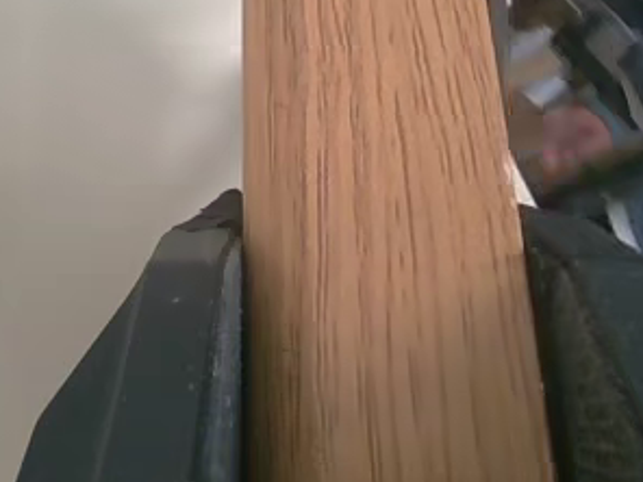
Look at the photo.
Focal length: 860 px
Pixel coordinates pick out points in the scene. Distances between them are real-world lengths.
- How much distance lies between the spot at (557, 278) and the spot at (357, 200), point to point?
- roughly 1.9 centimetres
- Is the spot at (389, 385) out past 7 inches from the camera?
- no
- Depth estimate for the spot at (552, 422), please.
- 7.6 centimetres, roughly.
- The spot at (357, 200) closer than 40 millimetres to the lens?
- no
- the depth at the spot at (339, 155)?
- It's roughly 8.3 centimetres from the lens.
